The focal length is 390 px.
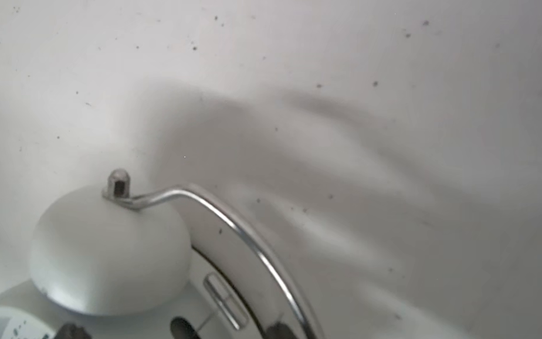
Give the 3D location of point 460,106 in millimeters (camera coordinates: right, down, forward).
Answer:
(43, -15, 108)

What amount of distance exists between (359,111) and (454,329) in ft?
0.182

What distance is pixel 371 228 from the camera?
122mm

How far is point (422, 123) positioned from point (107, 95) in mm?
108

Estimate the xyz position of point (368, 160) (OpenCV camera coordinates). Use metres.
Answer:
(0.025, -0.003, 0.118)

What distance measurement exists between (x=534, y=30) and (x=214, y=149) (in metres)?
0.084

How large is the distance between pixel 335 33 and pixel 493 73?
0.117ft

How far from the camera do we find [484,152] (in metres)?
0.109

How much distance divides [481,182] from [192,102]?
0.266 feet

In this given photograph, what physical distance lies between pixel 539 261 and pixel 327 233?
0.046 metres

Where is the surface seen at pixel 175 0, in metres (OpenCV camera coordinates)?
(-0.033, -0.055, 0.129)

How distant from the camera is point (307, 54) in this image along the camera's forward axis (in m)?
0.118

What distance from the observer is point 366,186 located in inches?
4.72

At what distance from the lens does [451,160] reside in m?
0.112

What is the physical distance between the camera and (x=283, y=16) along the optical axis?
0.118 meters

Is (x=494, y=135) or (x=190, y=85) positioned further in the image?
(x=190, y=85)

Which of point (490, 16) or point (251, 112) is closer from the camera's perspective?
point (490, 16)

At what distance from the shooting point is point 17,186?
0.587 feet

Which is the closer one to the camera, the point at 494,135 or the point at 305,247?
the point at 494,135

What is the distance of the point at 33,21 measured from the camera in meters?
0.157

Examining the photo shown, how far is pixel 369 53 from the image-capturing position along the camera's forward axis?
0.112 meters
